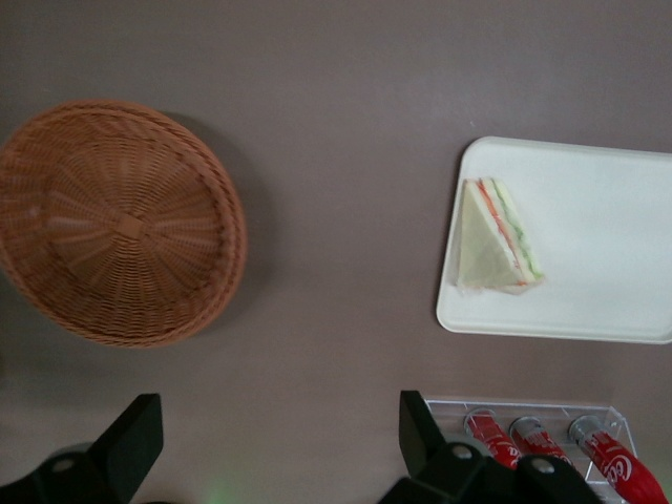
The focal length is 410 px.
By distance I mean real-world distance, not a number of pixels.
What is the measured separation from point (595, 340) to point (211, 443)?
0.597 m

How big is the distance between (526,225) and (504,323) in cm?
14.4

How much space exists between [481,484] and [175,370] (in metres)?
0.567

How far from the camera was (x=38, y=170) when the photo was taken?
47.0 centimetres

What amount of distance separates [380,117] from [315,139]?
0.275 ft

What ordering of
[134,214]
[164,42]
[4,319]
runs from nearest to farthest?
[164,42], [134,214], [4,319]

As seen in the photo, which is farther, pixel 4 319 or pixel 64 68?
pixel 4 319

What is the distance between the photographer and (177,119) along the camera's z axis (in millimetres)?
486

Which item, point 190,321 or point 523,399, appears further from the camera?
point 523,399

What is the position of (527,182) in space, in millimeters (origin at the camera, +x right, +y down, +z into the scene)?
(244, -98, 525)

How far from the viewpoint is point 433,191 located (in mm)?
526

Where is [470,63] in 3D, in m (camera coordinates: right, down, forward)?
(0.158, -0.232, 0.484)

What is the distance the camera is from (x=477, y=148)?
508mm

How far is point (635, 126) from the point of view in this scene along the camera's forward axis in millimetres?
512

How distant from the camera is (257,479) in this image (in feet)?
2.110

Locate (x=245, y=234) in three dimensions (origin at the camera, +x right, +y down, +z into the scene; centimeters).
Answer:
(-10.9, -2.7, 47.5)

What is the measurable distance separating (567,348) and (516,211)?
23.1 centimetres

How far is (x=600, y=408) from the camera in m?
0.631

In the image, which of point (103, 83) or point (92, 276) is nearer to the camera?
point (103, 83)

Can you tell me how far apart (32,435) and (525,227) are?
770mm

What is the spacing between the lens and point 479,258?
1.727 feet

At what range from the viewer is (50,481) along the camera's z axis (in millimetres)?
92

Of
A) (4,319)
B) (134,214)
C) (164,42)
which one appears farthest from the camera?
(4,319)
